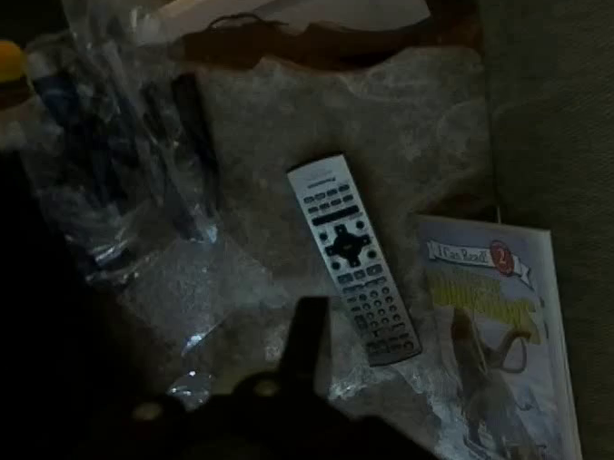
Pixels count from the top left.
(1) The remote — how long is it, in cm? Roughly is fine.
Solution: About 19 cm.
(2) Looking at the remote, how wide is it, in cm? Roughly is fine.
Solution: About 5 cm.
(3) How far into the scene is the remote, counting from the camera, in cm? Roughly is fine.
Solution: About 53 cm.
